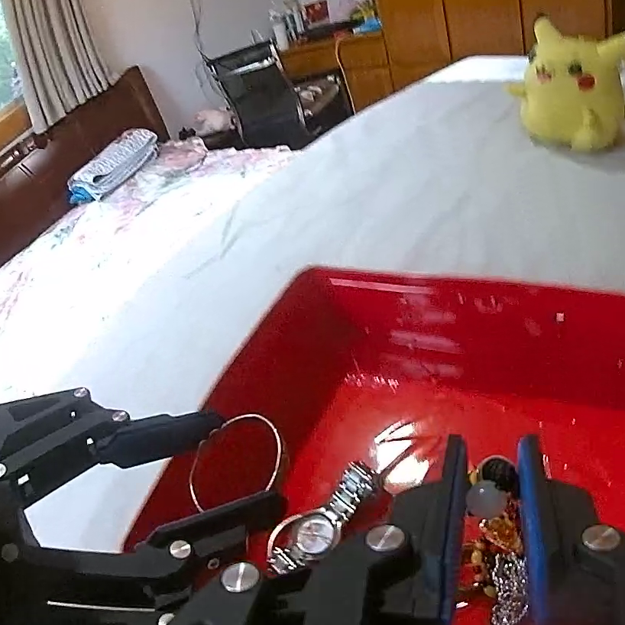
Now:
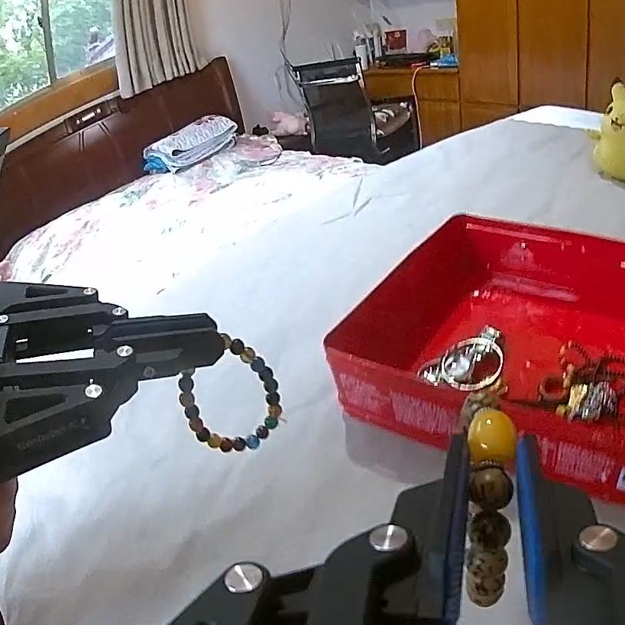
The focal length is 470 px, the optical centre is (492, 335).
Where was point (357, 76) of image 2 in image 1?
[274, 59]
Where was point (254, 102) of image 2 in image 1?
[176, 105]
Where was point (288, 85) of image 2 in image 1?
[209, 80]
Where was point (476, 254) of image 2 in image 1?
[347, 317]
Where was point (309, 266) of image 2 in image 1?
[163, 351]
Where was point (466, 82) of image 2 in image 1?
[393, 45]
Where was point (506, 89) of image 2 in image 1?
[436, 44]
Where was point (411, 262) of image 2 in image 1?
[234, 374]
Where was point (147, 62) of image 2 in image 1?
[57, 91]
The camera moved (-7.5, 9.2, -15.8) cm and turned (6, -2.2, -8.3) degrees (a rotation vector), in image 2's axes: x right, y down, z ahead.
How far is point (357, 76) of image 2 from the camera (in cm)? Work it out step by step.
In image 1: (274, 59)
Lens distortion: too large to triangulate
Depth by eye ≈ 202.6 cm
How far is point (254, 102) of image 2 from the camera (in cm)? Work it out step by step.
In image 1: (176, 105)
Lens distortion: too large to triangulate
Depth by eye ≈ 239.2 cm
